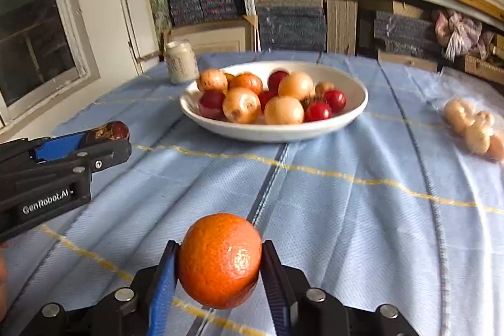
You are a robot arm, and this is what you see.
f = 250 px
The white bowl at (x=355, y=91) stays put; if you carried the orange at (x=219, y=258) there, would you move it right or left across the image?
right
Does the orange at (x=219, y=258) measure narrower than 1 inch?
no
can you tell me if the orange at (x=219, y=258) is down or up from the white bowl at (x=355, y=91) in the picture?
down
